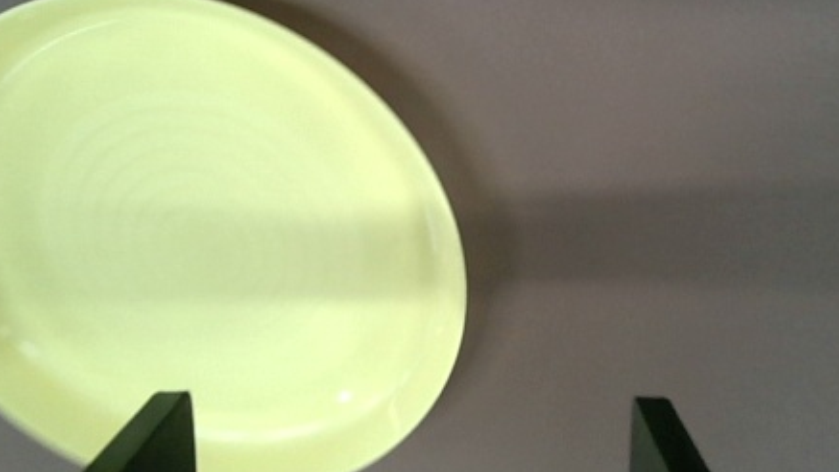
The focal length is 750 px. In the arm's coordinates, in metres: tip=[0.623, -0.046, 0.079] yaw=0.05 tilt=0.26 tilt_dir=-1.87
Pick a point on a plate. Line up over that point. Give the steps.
Plate: at (179, 238)
Going straight down, the gripper lands at: (451, 263)
Offset right in the picture ≈ -0.091 m
Offset up in the picture ≈ 0.001 m
Picture right, in the arm's axes = (cos(yaw), sin(yaw)) = (cos(0.05), sin(0.05)) = (0.999, 0.050)
Picture up, in the arm's axes = (-sin(yaw), cos(yaw)) = (-0.050, 0.999)
Move = offset right × picture right + offset up × picture up = -0.091 × (0.999, 0.050) + 0.001 × (-0.050, 0.999) = (-0.091, -0.004) m
Target = tip + move = (0.623, -0.046) + (-0.091, -0.004) = (0.532, -0.050) m
Distance to move = √((-0.091)² + (-0.004)²) = 0.091 m
Already lined up (within 0.02 m)? 0.091 ≥ 0.02, so no
